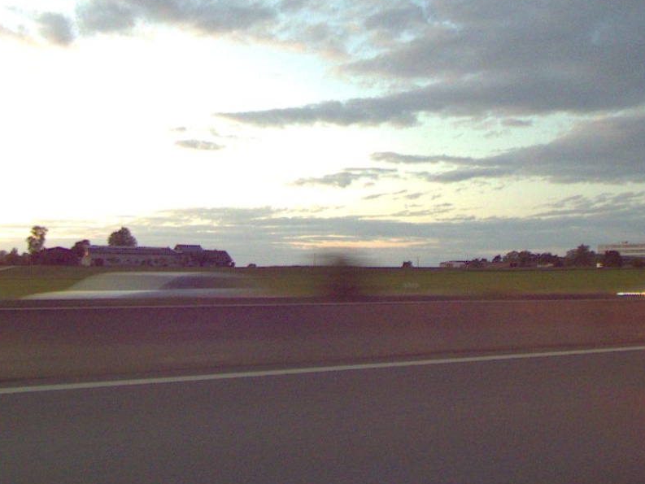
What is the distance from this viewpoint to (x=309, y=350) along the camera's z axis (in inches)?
466

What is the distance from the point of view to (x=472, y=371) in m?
11.3

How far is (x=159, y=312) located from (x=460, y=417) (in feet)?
14.5

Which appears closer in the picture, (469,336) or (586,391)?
(586,391)

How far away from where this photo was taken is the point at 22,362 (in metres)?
9.18

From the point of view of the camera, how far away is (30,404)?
7575mm

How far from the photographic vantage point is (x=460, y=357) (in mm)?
12811

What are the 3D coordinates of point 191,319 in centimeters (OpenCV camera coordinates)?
(-180, 102, 1077)

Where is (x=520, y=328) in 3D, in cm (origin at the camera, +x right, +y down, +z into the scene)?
(348, 150, 1493)

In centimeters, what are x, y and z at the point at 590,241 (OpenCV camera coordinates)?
(292, 0, 938)

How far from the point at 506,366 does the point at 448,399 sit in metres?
3.26

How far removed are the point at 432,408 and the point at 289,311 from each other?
3895mm

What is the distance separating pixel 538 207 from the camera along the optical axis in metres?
9.41

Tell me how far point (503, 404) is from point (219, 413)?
3061 mm

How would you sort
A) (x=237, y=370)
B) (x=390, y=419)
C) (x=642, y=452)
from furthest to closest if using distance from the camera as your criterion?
(x=237, y=370) > (x=390, y=419) > (x=642, y=452)

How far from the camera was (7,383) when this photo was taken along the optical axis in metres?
8.88

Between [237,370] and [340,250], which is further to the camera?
[340,250]

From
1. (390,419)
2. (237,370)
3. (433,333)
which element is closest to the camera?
(390,419)

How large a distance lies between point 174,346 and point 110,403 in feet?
8.98

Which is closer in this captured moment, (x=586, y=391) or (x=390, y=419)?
(x=390, y=419)

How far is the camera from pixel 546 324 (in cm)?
1537

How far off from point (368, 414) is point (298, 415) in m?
0.70

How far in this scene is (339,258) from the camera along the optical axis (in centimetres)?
1492
